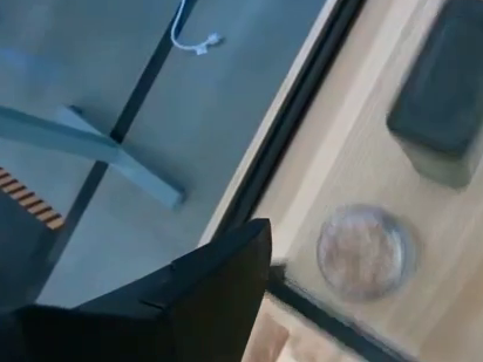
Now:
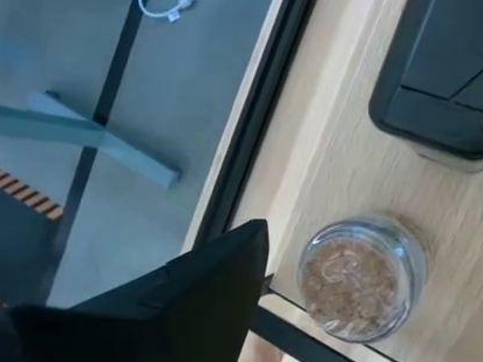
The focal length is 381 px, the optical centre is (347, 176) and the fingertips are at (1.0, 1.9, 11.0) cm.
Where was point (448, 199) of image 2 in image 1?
[436, 209]
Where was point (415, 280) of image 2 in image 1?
[406, 265]
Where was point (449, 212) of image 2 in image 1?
[436, 220]
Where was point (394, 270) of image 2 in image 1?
[393, 251]
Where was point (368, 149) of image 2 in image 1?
[376, 162]
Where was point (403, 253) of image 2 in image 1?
[400, 241]
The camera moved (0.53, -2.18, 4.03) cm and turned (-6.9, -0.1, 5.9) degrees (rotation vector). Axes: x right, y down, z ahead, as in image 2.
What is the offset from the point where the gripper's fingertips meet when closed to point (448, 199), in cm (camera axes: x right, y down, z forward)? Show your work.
Same point in image 1: (436, 209)
Lens distortion: small
With the camera's turn undone = (436, 209) rotated by (6.9, 0.1, -5.9) degrees = (437, 154)
Disparity in y = 154 - 199 = -45 px
Pixels from centre = 154 - 176 = -22 px
Depth = (focal length × move down - pixels from centre × move ahead) / disparity = (381 × (-2.18) - (-22) × 4.03) / (-45) = (-830.58 - (-88.66)) / (-45) = -741.92 / (-45) = 16.5 cm
Right of the camera = (x - centre x) × depth / focal length = (448 - 347) × 16.5 / 381 = 4.4 cm
Down from the camera = (y - centre y) × depth / focal length = (199 - 176) × 16.5 / 381 = 1.0 cm
Offset = (right, down, depth) - fingertips = (4.4, 1.0, 16.5) - (1.0, 1.9, 11.0) = (3.4, -0.9, 5.5) cm
Would the fingertips close on that exact spot? no
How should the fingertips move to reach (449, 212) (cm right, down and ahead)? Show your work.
Same point in image 1: (436, 220)
Lens distortion: small
With the camera's turn undone = (436, 220) rotated by (6.9, 0.1, -5.9) degrees = (438, 165)
Disparity in y = 165 - 212 = -47 px
Pixels from centre = 165 - 176 = -11 px
Depth = (focal length × move down - pixels from centre × move ahead) / disparity = (381 × (-2.18) - (-11) × 4.03) / (-47) = (-830.58 - (-44.33)) / (-47) = -786.25 / (-47) = 16.7 cm
Right of the camera = (x - centre x) × depth / focal length = (449 - 347) × 16.7 / 381 = 4.5 cm
Down from the camera = (y - centre y) × depth / focal length = (212 - 176) × 16.7 / 381 = 1.6 cm
Offset = (right, down, depth) - fingertips = (4.5, 1.6, 16.7) - (1.0, 1.9, 11.0) = (3.5, -0.3, 5.7) cm
Would the fingertips close on that exact spot? no
